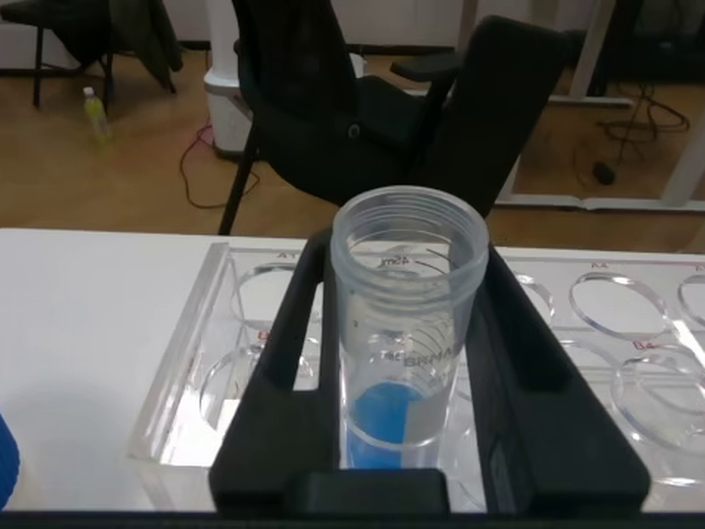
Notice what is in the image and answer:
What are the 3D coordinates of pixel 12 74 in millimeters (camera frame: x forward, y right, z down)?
(2459, -1768, -990)

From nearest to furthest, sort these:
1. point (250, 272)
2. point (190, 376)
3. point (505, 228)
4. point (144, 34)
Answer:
1. point (190, 376)
2. point (250, 272)
3. point (505, 228)
4. point (144, 34)

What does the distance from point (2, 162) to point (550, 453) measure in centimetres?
220.5

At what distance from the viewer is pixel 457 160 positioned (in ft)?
2.528

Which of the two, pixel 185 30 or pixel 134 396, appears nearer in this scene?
pixel 134 396

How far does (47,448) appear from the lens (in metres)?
0.176

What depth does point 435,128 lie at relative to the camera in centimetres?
76.3

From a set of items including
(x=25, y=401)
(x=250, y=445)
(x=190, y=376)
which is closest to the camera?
(x=250, y=445)

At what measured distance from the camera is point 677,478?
161 millimetres

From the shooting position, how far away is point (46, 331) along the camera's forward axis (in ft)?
0.729

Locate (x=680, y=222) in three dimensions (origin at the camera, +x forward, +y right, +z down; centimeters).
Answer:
(155.0, 109.1, -13.9)

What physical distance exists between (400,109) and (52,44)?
2.199 m

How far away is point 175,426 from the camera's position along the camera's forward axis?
0.386ft

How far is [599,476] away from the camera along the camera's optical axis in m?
0.076

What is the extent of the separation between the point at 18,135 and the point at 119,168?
566 millimetres

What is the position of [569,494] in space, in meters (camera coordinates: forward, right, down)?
(0.075, 0.035, 0.037)

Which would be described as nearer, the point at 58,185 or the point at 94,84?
the point at 58,185

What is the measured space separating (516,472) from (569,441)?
1.0 centimetres

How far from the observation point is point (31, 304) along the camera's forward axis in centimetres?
23.5

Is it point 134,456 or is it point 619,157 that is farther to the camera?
point 619,157

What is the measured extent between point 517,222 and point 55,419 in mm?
1507

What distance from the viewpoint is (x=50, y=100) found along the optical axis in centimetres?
222.5

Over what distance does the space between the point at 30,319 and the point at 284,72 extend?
72.5cm
